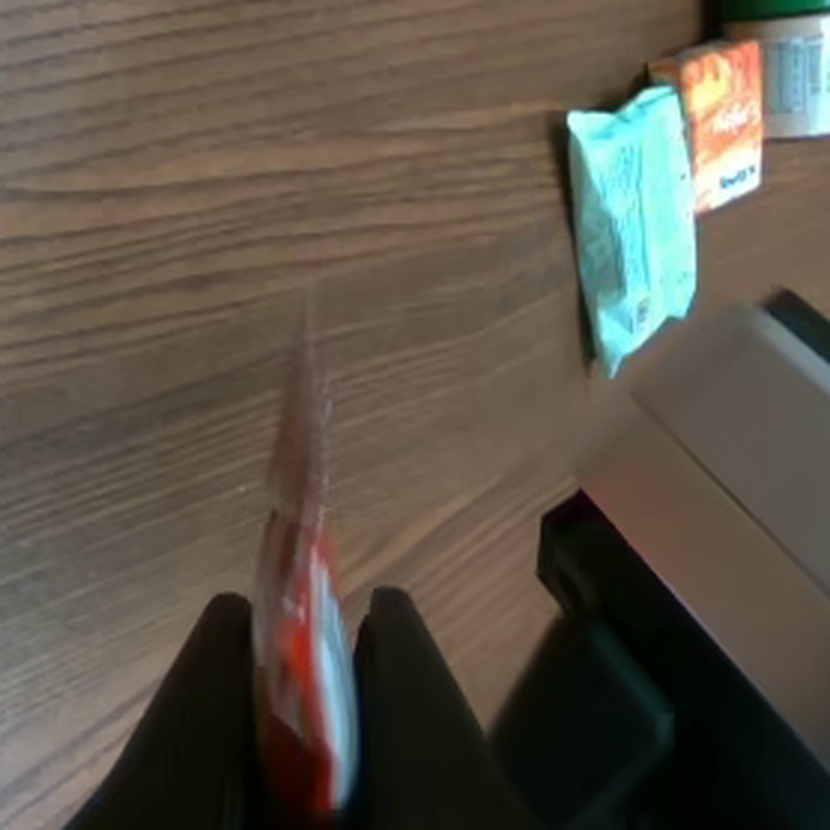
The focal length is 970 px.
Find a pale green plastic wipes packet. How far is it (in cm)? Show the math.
Location: (628, 144)
Edge pixels: (626, 104), (643, 343)
Size in the image = √((643 − 626)² + (343 − 104)²) = 240 px
Actual size ≈ 11.3 cm
Depth = focal length × actual size / size in the image = 970 × 11.3 / 240 = 45.7 cm
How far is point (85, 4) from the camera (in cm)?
27.2
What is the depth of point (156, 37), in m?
0.289
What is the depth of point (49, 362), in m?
0.282
